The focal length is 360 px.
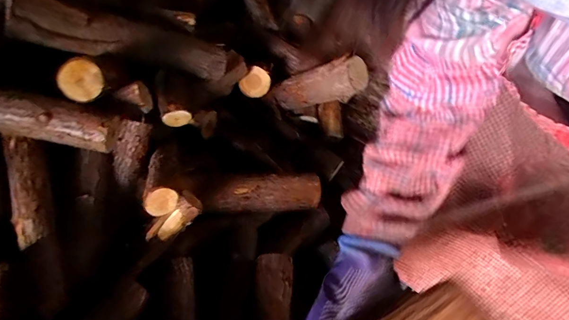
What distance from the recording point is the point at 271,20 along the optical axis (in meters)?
1.503

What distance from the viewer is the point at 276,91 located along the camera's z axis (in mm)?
1296

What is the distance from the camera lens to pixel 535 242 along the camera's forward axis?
18.96 inches

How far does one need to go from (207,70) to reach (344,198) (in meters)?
0.662

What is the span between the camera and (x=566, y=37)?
0.751 feet

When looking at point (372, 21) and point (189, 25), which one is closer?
point (189, 25)

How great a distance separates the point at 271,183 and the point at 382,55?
1.057m

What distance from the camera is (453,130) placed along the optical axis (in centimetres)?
38.6

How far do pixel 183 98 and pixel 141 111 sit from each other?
0.229 meters

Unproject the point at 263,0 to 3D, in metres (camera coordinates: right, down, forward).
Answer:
(-0.092, -0.672, 1.513)

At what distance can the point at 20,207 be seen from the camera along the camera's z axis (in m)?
0.722

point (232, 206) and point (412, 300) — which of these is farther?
point (232, 206)

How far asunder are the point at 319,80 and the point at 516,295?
2.742ft

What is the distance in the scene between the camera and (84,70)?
66.0 centimetres

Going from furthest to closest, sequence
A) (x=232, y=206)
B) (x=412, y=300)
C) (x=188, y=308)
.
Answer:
(x=232, y=206), (x=188, y=308), (x=412, y=300)

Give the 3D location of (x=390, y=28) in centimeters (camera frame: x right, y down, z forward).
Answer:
(49.3, -61.7, 169.3)

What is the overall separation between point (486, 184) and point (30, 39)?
34.93 inches

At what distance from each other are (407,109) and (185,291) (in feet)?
2.283

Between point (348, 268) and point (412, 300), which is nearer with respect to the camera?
point (412, 300)

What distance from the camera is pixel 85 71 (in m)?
0.660

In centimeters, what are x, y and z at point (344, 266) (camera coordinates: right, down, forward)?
(6.7, 12.0, 40.5)

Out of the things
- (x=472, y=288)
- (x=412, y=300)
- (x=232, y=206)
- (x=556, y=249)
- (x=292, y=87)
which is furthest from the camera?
(x=292, y=87)

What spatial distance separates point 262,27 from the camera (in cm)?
148.5
